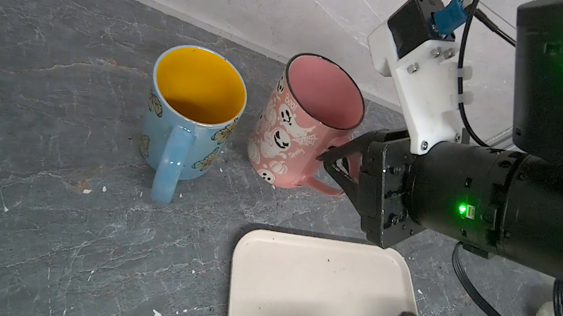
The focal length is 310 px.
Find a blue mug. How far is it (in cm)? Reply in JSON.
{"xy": [189, 125], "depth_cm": 26.0}
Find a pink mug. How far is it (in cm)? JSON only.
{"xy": [306, 115], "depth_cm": 26.3}
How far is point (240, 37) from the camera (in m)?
0.52
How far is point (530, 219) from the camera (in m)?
0.14
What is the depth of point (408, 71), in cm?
19.9
